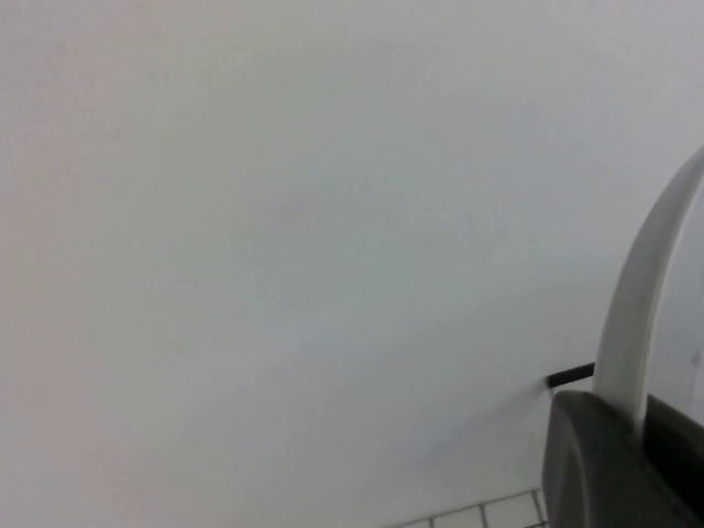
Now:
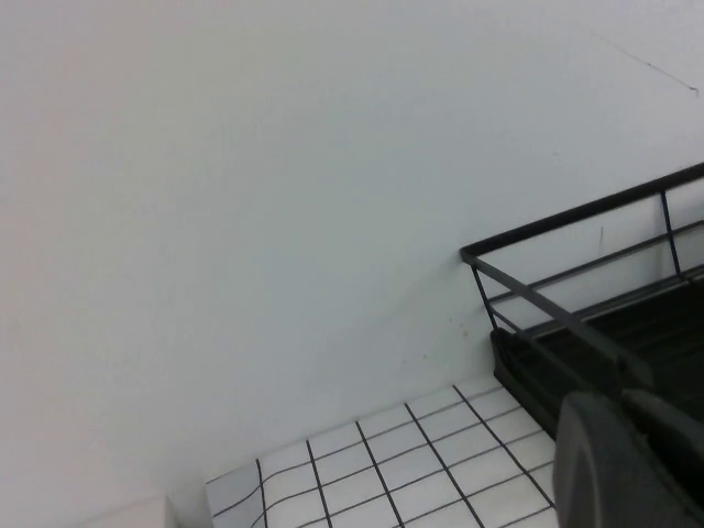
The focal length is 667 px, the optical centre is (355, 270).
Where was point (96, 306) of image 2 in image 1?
[184, 430]
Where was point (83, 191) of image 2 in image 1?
[156, 350]
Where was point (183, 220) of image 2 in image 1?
[256, 365]
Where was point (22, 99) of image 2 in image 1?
[83, 284]
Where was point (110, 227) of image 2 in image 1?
[187, 375]
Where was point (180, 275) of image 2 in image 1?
[260, 406]
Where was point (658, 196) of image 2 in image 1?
out of view
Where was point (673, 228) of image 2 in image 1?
out of view
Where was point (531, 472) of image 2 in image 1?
out of view
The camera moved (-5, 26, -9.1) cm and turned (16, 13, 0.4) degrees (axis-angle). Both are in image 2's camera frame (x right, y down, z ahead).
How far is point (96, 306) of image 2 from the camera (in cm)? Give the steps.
Same point in image 1: (184, 430)
Lens distortion: small
With the camera's turn undone = (184, 430) rotated by (-16, -13, -0.4) degrees = (-24, 679)
Parallax in y = 679 - 306 = 373 px
Pixels from centre = 679 - 270 = 409 px
Depth = (focal length × move down - pixels from centre × move ahead) / parallax = (667 × 26 - 409 × (-9.1)) / 373 = (17342 - (-3721.9)) / 373 = 21063.9 / 373 = 56.5 cm
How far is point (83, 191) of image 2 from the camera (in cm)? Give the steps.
Same point in image 1: (156, 350)
Lens distortion: small
With the camera's turn undone = (156, 350) rotated by (-16, -13, -0.4) degrees = (-49, 575)
Parallax in y = 575 - 191 = 384 px
Pixels from centre = 575 - 270 = 305 px
Depth = (focal length × move down - pixels from centre × move ahead) / parallax = (667 × 26 - 305 × (-9.1)) / 384 = (17342 - (-2775.5)) / 384 = 20117.5 / 384 = 52.4 cm
